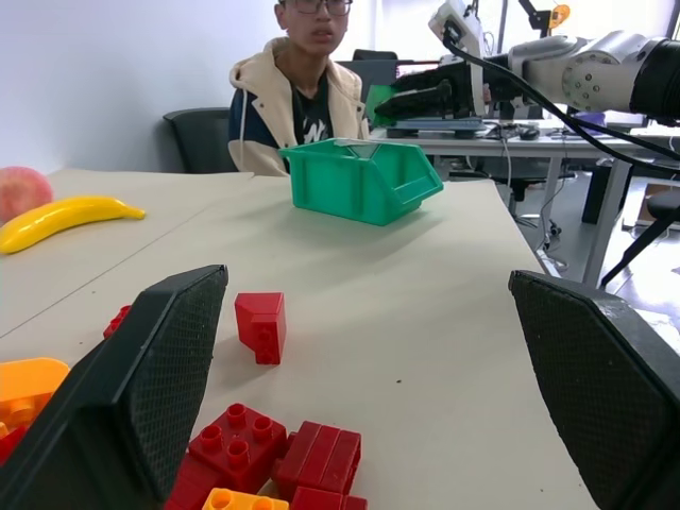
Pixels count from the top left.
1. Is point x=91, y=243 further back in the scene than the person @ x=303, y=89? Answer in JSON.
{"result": false}
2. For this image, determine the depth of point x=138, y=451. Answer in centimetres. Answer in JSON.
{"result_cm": 6.0}
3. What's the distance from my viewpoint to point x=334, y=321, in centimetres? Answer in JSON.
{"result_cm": 31.5}
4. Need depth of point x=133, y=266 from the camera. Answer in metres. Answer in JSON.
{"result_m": 0.411}
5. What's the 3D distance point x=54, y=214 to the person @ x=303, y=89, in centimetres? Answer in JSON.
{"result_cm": 61.3}
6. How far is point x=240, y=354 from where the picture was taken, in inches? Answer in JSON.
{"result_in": 11.1}
